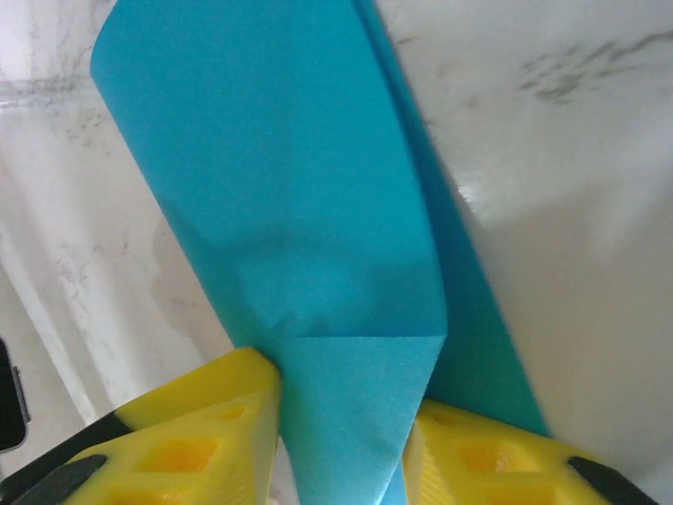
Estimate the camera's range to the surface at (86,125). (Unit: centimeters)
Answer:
16.5 centimeters.
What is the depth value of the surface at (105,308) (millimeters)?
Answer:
247 millimeters.
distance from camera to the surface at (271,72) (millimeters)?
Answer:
84 millimeters.
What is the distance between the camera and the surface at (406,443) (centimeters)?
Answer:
8.7 centimeters.
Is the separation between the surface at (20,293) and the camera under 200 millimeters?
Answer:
No.
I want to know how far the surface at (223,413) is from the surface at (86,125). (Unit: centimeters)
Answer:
14.2 centimeters.
